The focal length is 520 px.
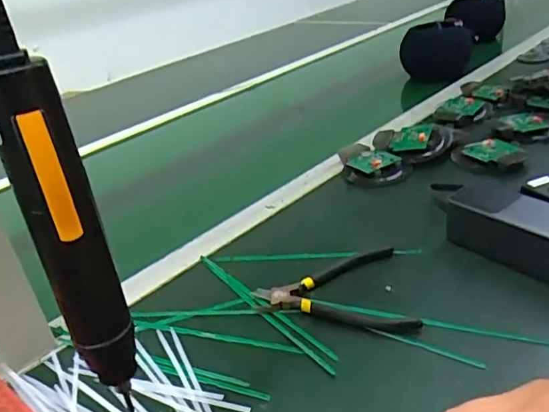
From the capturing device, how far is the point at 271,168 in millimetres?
1301

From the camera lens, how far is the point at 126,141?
3.767ft

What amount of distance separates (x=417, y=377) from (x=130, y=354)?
21.5 centimetres

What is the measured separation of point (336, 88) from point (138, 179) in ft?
1.608

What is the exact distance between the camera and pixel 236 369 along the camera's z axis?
42.2 cm

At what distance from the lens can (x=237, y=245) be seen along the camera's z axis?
58.4 centimetres

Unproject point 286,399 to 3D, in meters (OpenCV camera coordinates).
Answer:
(0.009, 0.144, 0.392)

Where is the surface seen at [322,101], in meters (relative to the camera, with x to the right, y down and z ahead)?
(0.110, -0.238, 1.179)

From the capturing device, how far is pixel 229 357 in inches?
17.15

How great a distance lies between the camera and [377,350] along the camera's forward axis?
16.51 inches

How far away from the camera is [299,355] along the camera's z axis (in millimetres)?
426

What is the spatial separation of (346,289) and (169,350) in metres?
0.167

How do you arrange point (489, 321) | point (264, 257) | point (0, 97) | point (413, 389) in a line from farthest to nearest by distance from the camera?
point (264, 257)
point (489, 321)
point (413, 389)
point (0, 97)

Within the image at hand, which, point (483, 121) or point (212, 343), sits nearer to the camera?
point (212, 343)

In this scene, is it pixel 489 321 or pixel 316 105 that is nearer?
pixel 489 321

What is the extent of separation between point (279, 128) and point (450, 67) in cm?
39.8

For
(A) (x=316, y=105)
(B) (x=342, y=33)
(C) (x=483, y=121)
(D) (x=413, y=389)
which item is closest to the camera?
(D) (x=413, y=389)

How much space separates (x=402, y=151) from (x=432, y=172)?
0.067 meters

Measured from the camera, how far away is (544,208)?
1.562 ft

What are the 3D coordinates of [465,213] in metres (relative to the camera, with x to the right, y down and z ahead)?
(0.186, 0.007, 0.502)

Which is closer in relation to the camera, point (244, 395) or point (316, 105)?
point (244, 395)

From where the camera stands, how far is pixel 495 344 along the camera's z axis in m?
0.407

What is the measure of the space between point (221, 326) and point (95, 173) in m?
0.799
